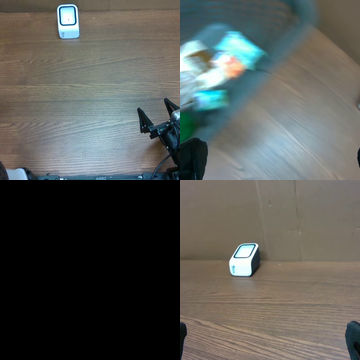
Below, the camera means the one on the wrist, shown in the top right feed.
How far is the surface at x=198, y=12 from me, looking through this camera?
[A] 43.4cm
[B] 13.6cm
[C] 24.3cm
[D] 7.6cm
A
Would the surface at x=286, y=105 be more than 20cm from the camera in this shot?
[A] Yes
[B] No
A
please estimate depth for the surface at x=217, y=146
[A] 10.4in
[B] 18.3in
B
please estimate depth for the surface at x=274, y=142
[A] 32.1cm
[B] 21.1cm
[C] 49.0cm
C
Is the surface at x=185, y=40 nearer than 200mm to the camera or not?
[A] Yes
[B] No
B
